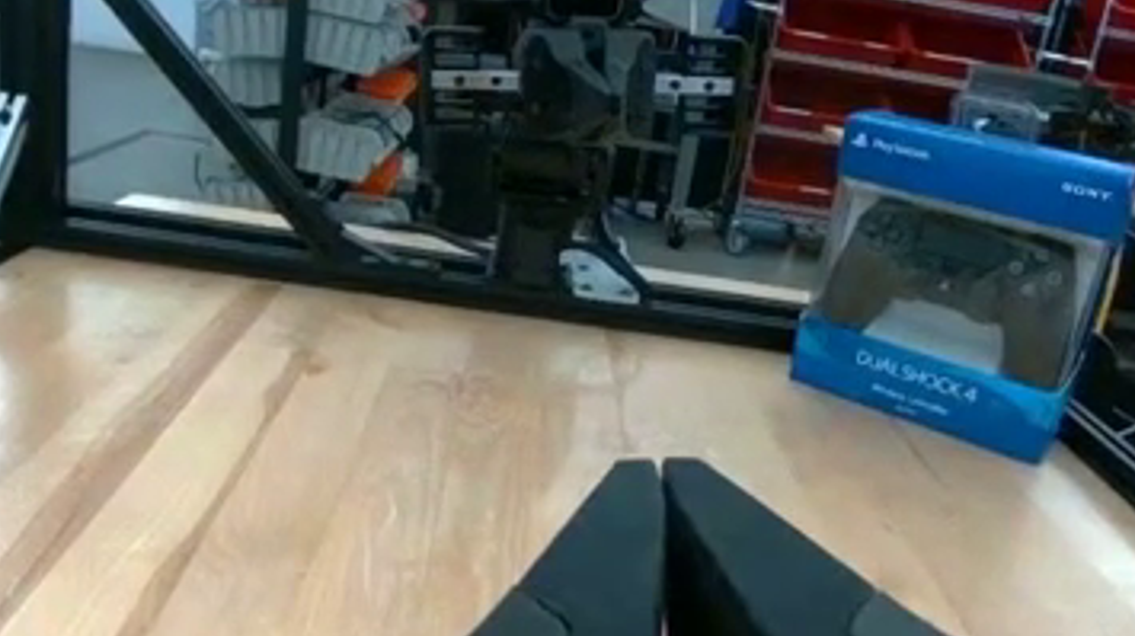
<question>Can the hand, opened 20cm, get around the blue controller box? Yes or no?</question>
<answer>Yes.</answer>
